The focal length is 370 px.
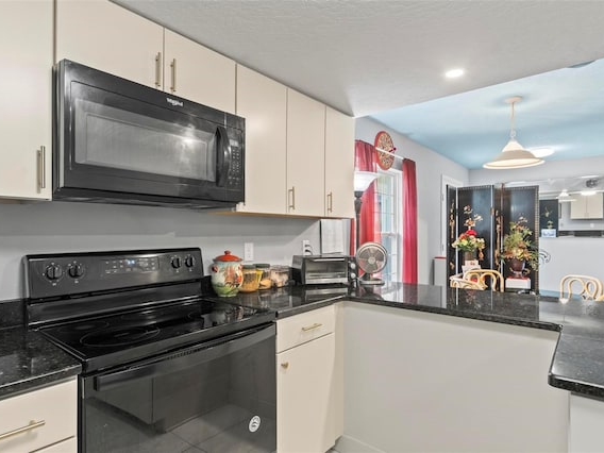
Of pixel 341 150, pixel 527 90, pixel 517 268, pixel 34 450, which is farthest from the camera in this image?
pixel 517 268

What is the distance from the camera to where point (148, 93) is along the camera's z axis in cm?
145

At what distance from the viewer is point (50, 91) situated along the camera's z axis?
125 cm

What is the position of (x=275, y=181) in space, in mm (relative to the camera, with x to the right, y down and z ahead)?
(-144, -252, 2050)

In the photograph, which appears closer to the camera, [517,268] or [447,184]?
[517,268]

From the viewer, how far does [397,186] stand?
443cm

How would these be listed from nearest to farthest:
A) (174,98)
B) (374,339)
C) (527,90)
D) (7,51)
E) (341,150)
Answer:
(7,51) → (174,98) → (374,339) → (341,150) → (527,90)

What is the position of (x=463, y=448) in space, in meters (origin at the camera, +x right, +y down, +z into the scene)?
(0.73, 1.01, 1.66)

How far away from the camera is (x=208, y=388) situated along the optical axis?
52.7 inches

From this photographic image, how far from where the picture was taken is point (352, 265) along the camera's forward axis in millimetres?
2468

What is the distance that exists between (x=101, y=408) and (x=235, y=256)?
3.43 ft

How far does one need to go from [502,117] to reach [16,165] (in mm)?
4170

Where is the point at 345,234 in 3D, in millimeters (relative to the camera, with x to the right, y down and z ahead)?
(385, 70, 3272)

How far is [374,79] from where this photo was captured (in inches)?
82.4

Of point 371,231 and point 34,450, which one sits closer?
point 34,450

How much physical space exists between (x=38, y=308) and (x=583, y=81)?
12.8 ft

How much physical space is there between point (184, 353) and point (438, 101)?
3.17 metres

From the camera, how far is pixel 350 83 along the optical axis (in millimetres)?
2141

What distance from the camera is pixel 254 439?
5.00 ft

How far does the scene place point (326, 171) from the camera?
7.96ft

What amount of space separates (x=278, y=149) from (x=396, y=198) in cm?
267

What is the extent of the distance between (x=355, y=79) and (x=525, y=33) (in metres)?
0.84

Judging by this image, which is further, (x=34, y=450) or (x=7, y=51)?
(x=7, y=51)
